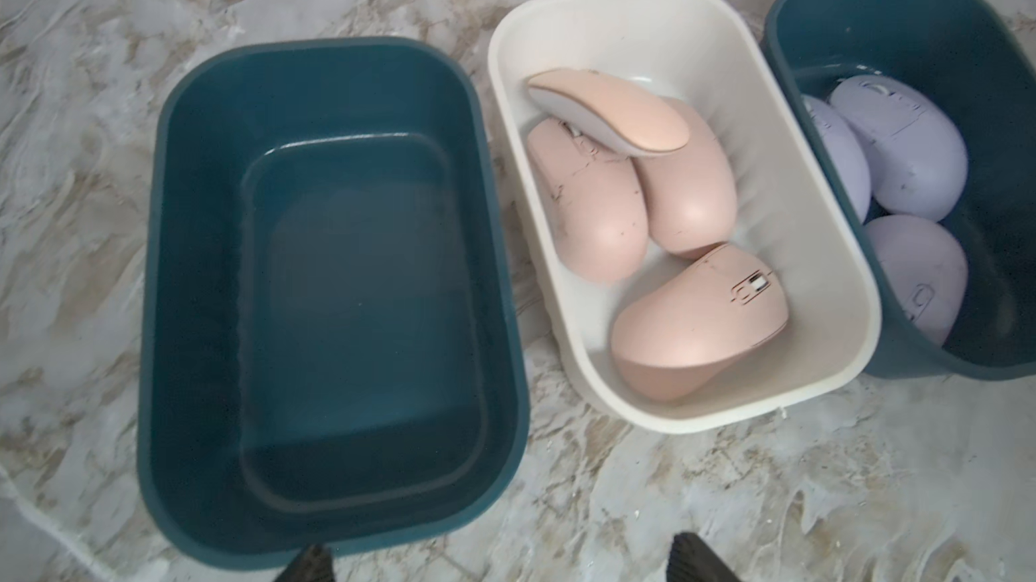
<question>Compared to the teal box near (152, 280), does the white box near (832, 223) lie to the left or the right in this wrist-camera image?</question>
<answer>right</answer>
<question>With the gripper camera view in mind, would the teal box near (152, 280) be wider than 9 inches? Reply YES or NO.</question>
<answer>NO</answer>
